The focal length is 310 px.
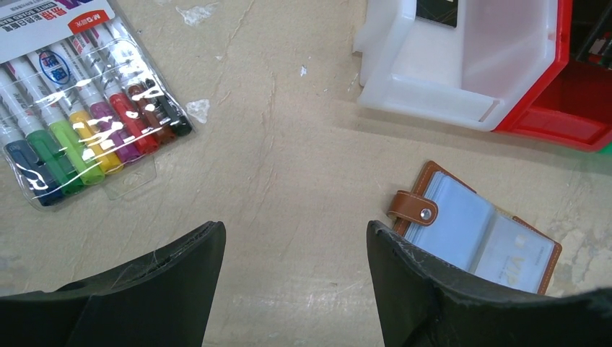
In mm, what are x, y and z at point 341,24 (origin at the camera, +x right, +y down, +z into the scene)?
(25, -125, 254)

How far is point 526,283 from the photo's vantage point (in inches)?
10.64

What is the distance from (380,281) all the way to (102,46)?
8.44 inches

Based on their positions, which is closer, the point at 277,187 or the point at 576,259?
the point at 277,187

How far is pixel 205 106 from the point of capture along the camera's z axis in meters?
0.222

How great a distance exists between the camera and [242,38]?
232 mm

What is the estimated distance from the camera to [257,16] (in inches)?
9.27

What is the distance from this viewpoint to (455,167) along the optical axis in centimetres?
27.8

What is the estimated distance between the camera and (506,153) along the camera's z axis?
0.295m

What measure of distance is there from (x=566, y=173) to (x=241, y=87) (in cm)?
33.2

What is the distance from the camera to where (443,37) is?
0.279 metres

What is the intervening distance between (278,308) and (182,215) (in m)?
0.097

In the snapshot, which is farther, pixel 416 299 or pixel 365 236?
pixel 365 236

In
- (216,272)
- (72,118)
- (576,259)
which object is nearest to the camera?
(216,272)

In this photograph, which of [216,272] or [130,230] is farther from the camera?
[130,230]

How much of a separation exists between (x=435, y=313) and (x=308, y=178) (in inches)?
6.91

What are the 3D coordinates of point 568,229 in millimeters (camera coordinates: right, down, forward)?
(262, 54, 312)

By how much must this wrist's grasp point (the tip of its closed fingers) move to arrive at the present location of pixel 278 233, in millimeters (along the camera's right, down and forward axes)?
(-17, 17, 84)

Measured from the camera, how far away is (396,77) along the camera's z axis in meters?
0.215

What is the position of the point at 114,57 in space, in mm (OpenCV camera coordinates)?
(-125, -76, 196)

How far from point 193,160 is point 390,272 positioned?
0.534 feet

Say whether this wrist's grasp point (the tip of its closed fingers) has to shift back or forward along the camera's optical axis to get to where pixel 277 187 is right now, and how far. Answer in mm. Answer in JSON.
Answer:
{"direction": "forward", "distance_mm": 86}

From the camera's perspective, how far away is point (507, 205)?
0.292 meters

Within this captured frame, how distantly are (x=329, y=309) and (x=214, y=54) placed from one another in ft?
0.691

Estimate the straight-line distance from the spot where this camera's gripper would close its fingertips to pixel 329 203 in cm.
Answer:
9.9

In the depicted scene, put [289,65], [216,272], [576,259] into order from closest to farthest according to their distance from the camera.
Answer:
[216,272], [289,65], [576,259]

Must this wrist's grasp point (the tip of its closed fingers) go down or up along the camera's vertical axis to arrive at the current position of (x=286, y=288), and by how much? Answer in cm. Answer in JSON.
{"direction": "down", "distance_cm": 5.9}
